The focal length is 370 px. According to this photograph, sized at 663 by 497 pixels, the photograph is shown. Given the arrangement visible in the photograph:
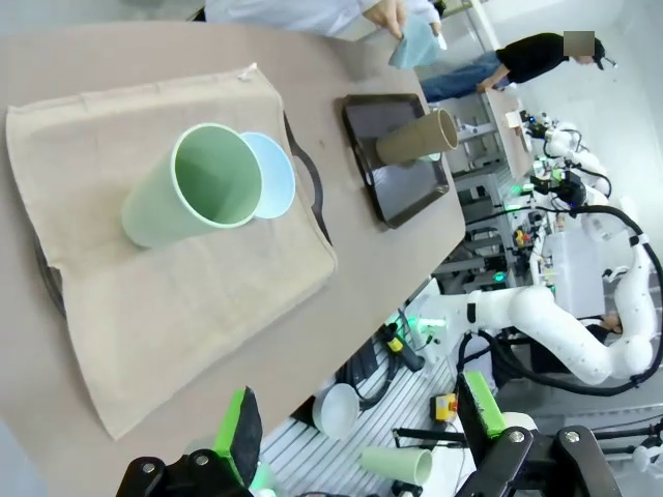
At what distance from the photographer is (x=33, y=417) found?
9.80 inches

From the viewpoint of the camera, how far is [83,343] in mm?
299

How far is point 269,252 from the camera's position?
1.671 ft

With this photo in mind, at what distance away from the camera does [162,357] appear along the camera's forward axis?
0.369 metres

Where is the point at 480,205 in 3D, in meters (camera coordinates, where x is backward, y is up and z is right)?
(-2.774, 0.496, 1.117)

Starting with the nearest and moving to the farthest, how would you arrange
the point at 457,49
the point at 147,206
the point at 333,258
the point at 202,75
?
the point at 147,206
the point at 202,75
the point at 333,258
the point at 457,49

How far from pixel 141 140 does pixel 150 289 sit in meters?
0.171

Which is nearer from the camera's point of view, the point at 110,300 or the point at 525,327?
the point at 110,300

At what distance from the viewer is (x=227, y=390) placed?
1.428 ft

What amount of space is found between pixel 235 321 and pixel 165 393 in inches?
5.02

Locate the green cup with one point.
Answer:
[192,186]

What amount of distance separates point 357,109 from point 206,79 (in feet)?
1.224

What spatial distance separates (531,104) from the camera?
3987mm

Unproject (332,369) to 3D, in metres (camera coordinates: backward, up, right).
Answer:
(-0.596, -0.164, -0.010)

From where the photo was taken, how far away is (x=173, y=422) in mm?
371

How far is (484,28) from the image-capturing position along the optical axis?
280.8cm

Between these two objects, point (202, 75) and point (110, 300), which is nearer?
point (110, 300)

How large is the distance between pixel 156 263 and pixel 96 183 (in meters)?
0.111
